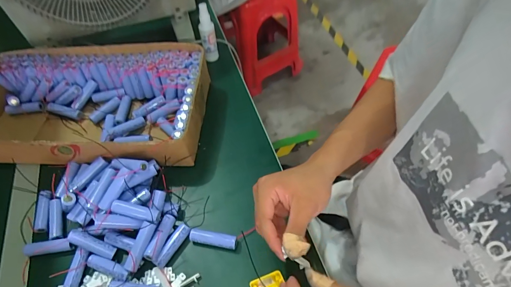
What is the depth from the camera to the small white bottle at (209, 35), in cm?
60.4
